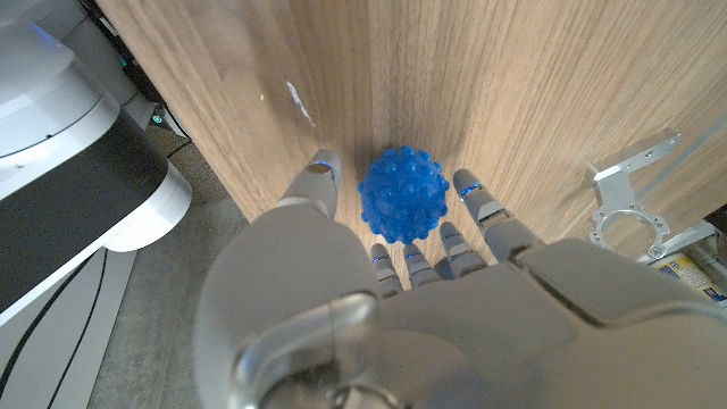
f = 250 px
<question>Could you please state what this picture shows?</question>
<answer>The picture shows a robotic hand positioned around a blue, knobbly ball on a wood-grain surface.</answer>
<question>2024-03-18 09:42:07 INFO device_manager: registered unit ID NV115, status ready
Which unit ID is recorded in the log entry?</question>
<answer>The recorded unit ID is NV115.</answer>
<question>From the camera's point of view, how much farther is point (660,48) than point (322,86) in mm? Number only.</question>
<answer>31</answer>
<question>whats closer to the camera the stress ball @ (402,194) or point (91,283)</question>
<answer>stress ball @ (402,194)</answer>
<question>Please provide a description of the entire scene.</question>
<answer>A grey robotic hand with several fingers reaches over a wood-grain surface towards a blue, bumpy ball. To the left, part of a white and black machine stands beyond the edge of the surface, above a grey floor with dark cables. On the right, a silver-coloured bracket with a ring-shaped section is visible.</answer>
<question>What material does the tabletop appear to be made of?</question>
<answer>Wood or wood-effect laminate</answer>
